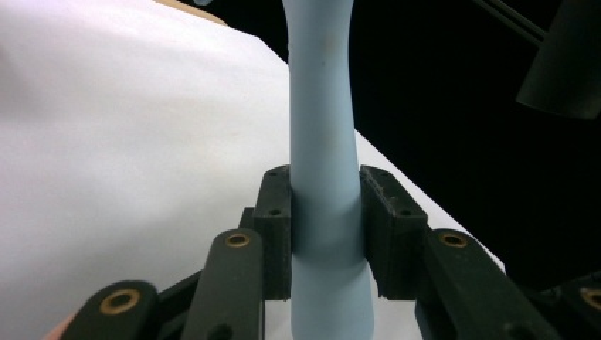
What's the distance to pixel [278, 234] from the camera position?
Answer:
Approx. 7.4cm.
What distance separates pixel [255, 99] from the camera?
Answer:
Approx. 32.2cm.
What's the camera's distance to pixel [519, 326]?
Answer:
Approx. 4.6cm.
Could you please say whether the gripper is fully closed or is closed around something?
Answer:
The gripper is closed around an object, so its jaws are held apart rather than fully shut.
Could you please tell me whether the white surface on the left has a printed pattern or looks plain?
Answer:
It looks plain, with only soft shading across it.
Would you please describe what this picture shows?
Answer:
A dark two-jawed gripper is holding a smooth, pale blue, elongated object, with a white surface on the left and a very dark area on the right.
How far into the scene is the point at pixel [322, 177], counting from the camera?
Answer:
Approx. 8.8cm.
